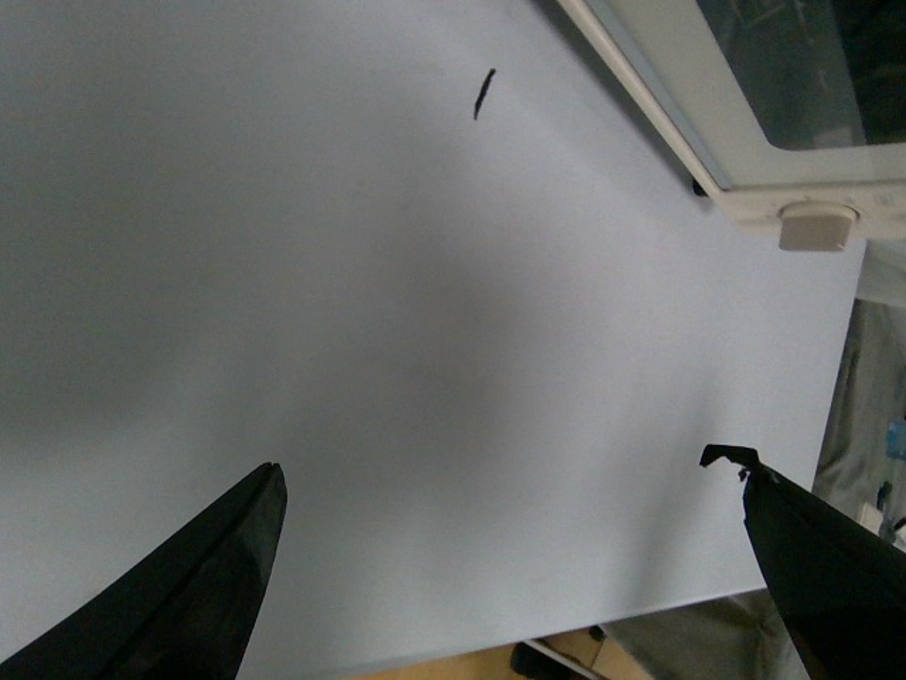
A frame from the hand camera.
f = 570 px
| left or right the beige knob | right |
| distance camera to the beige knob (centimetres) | 28 |
